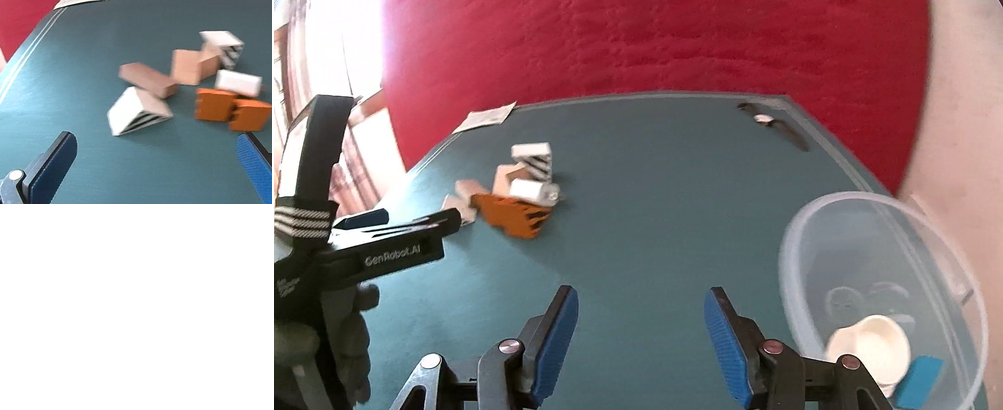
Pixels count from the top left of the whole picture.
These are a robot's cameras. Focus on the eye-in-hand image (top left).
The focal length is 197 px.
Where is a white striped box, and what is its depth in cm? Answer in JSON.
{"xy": [136, 115], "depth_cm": 16.5}
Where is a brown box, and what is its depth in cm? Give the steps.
Pixel: (149, 80)
Endpoints: (120, 65), (175, 92)
Size in the image = √((175 - 120)² + (92 - 65)²) = 61 px
True size ≈ 6.8 cm
Distance from the camera = focal length · true size / size in the image = 197 · 6.8 / 61 = 22.0 cm
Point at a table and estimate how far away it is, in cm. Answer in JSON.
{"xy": [125, 202], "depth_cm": 13.2}
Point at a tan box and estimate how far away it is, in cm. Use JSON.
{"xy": [193, 67], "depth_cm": 21.5}
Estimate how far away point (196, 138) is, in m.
0.172
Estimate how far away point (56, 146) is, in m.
0.085
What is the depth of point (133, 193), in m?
0.138
